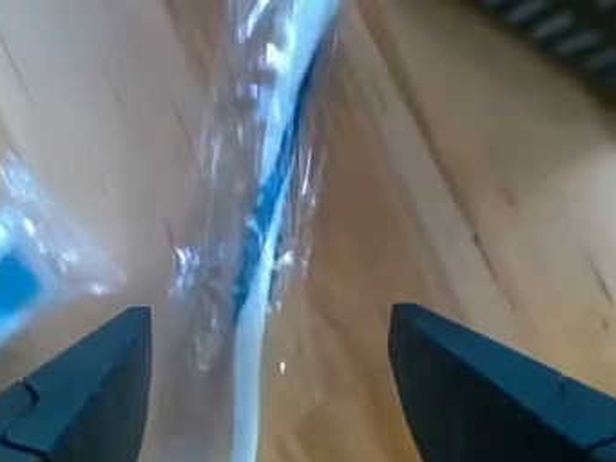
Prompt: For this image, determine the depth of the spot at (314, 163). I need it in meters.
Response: The spot at (314, 163) sits about 0.139 meters away.

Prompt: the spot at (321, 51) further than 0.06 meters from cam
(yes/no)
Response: yes

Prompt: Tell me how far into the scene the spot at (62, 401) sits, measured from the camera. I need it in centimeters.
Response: 6.5 centimeters from the camera.

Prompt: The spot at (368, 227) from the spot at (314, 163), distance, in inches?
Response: roughly 0.8 inches

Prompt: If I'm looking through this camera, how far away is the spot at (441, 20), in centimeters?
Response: 15.2 centimeters or so.

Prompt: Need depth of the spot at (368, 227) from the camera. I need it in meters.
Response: That's 0.141 meters.

